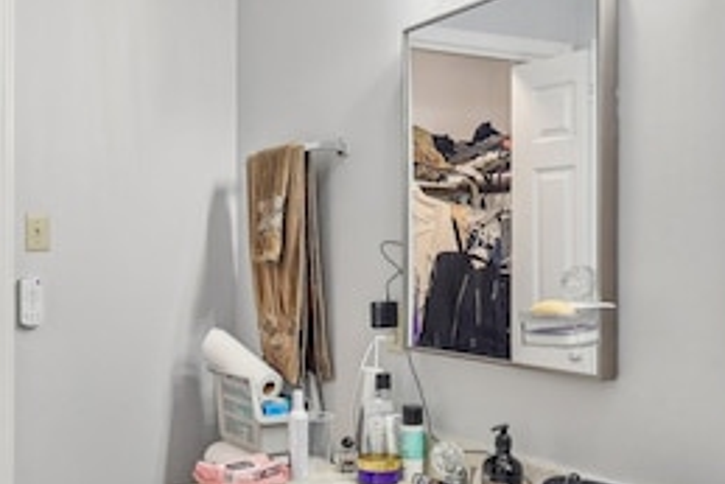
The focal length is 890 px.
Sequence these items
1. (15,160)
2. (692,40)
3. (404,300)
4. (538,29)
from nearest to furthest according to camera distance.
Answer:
1. (692,40)
2. (538,29)
3. (404,300)
4. (15,160)

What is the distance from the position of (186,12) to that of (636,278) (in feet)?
5.89

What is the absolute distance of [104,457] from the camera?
2634mm

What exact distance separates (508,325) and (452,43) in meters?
0.61

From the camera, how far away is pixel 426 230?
1.97 m

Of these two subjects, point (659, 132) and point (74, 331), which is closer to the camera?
point (659, 132)

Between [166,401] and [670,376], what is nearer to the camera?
[670,376]

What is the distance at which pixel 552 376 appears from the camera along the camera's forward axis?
167 cm

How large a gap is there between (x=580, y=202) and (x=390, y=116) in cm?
66

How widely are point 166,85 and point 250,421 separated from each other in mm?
1117

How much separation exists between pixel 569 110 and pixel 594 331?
1.30 ft

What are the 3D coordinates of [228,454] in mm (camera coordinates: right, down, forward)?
(-348, 548, 2271)

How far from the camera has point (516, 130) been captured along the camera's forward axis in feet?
5.71

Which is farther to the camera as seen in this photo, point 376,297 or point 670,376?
point 376,297

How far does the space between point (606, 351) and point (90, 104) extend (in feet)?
5.66

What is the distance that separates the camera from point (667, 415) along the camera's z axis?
146cm

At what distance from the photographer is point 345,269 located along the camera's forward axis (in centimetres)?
228

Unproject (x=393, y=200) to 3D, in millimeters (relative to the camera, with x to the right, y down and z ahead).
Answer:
(69, -97, 2110)

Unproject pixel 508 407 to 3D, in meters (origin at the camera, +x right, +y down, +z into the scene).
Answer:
(0.28, 0.33, 1.77)

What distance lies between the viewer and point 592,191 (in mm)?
1563

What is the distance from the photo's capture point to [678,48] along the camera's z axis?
1.45 metres

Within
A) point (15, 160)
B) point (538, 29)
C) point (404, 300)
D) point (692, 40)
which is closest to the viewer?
point (692, 40)

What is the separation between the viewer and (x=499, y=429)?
166cm
